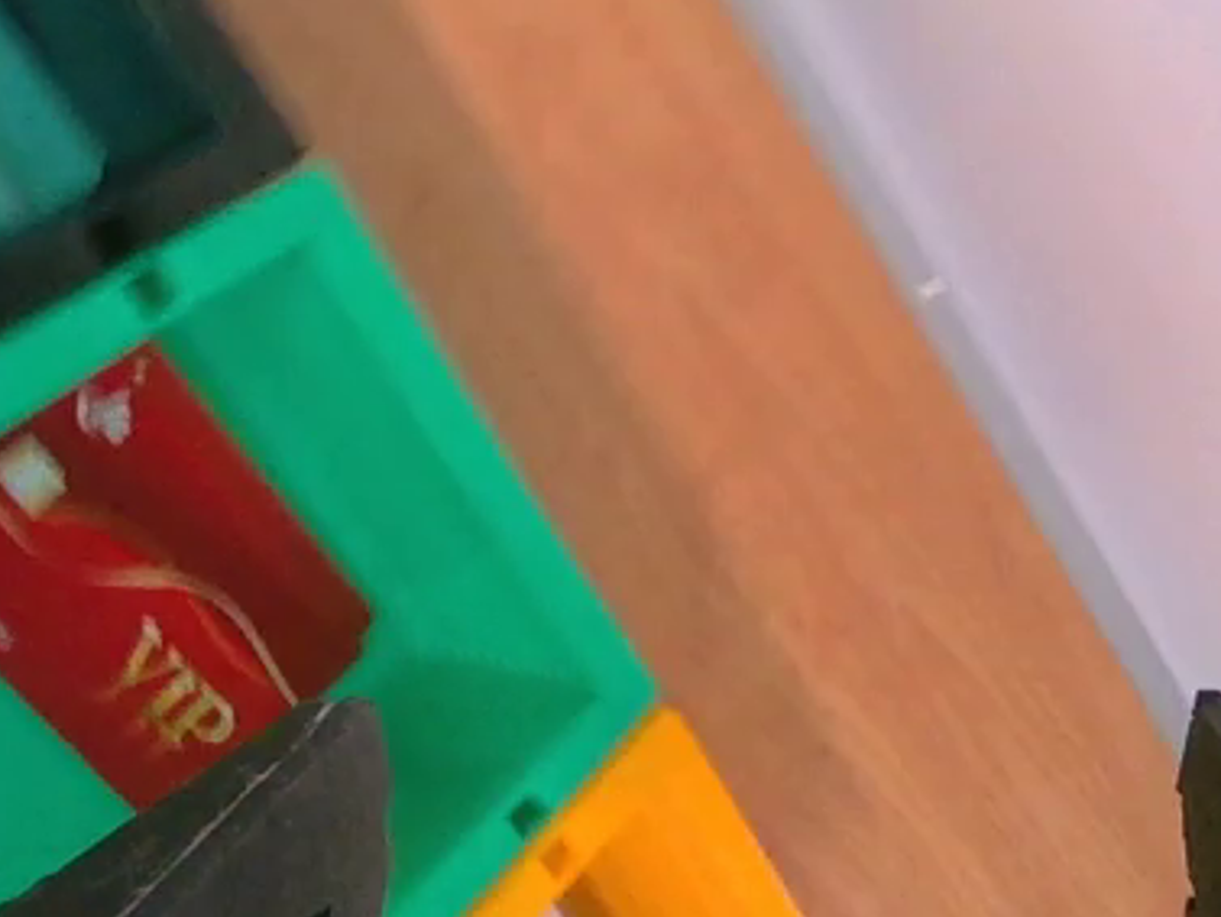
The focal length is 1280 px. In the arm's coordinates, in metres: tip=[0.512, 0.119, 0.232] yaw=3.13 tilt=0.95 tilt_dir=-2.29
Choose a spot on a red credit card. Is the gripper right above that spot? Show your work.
Red credit card: pixel (111, 555)
Going straight down, the gripper lands at: (72, 659)
Error right in the picture ≈ 0.005 m
Error up in the picture ≈ 0.020 m
Picture right, in the arm's axes = (cos(yaw), sin(yaw)) = (cos(3.13), sin(3.13)) = (-1.000, 0.012)
Picture up, in the arm's axes = (-sin(yaw), cos(yaw)) = (-0.012, -1.000)
Move = error right · picture right + error up · picture up = 0.005 · (-1.000, 0.012) + 0.020 · (-0.012, -1.000) = (-0.005, -0.020) m
Goal = tip + move = (0.512, 0.119) + (-0.005, -0.020) = (0.507, 0.099) m
Distance to move = √((-0.005)² + (-0.020)²) = 0.021 m
Lined up (within 0.02 m)? 0.021 ≥ 0.02, so no
